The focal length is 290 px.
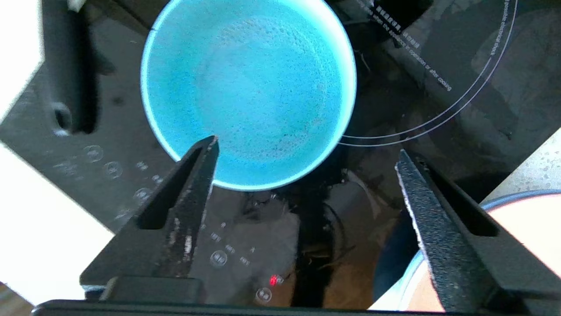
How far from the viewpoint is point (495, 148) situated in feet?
0.66

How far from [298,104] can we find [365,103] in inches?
1.90

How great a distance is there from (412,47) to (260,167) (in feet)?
0.44

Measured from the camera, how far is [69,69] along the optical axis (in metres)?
0.20

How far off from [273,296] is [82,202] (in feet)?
0.56

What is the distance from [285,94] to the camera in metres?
0.20

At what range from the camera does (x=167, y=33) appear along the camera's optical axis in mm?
173

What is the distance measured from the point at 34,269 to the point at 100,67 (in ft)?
0.60

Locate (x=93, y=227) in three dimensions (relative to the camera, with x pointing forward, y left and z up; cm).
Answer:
(23.4, 15.4, -5.4)

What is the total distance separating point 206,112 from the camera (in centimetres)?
20.2

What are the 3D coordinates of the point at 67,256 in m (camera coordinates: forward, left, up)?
(0.238, 0.178, -0.079)

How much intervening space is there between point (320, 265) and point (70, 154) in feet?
0.70

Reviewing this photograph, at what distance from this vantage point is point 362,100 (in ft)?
0.66

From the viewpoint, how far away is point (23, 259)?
0.24m

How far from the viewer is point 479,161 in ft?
0.67

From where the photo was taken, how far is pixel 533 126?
19.8 cm

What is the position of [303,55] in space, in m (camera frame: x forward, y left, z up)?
(0.193, -0.015, 0.072)

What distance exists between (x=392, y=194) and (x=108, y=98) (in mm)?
224
